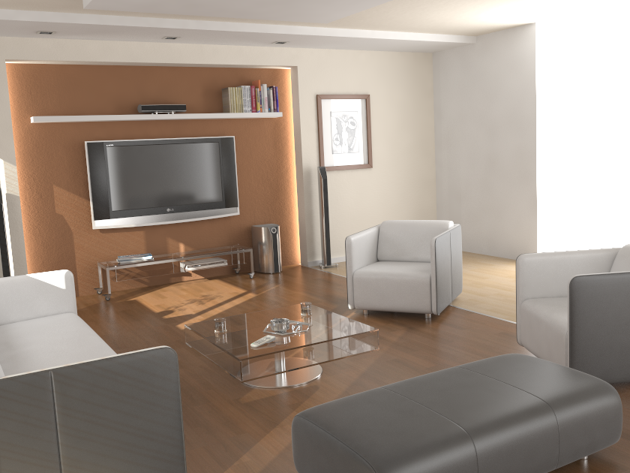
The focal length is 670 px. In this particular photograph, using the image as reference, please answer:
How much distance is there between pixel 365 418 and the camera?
259 cm

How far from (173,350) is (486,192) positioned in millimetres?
5962

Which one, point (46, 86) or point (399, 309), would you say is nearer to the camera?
point (399, 309)

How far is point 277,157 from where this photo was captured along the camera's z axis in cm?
779

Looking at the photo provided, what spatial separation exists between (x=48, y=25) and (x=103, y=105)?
3.99 ft

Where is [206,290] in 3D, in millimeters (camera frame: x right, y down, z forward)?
(-1097, 551, 6777)

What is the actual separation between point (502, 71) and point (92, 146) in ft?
14.8

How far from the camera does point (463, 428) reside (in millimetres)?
2475

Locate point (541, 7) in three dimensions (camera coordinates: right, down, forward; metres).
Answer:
(2.14, -2.15, 6.20)

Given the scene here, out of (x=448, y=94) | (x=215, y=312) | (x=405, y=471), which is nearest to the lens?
(x=405, y=471)

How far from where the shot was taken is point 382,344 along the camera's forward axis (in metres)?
4.66

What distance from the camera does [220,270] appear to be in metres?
7.57

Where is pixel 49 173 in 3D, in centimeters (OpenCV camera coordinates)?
(-260, -61, 658)

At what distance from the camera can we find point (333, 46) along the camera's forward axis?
7.55 meters

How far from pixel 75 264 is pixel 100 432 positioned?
460 centimetres

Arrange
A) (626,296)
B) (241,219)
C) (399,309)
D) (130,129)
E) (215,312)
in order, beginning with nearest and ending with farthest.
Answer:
(626,296), (399,309), (215,312), (130,129), (241,219)

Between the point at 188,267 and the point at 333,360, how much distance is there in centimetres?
345

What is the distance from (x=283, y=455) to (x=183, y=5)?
139 inches

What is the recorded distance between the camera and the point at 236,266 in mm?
7659

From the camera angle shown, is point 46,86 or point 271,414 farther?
point 46,86

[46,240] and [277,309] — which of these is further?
[46,240]

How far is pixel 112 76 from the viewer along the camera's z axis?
678cm

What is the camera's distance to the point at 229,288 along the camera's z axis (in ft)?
22.4
